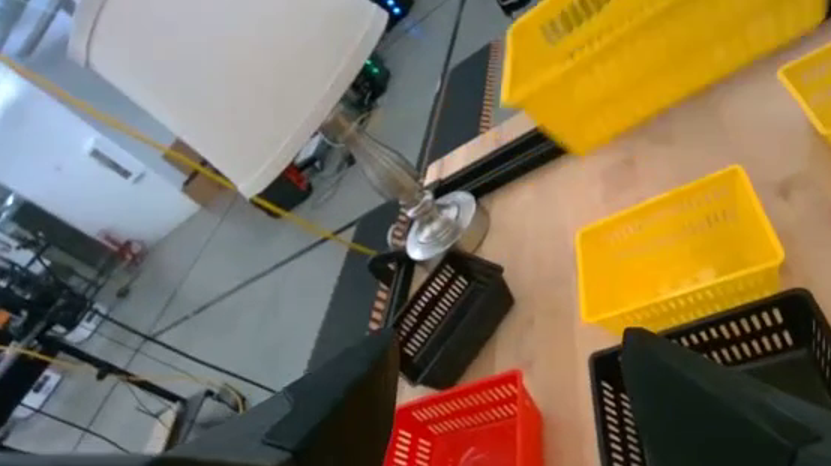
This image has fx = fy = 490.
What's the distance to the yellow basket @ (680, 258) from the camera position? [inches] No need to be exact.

roughly 17 in

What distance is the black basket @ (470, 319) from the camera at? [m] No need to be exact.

roughly 0.51 m

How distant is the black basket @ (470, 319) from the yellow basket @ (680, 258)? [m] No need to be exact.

roughly 0.21 m

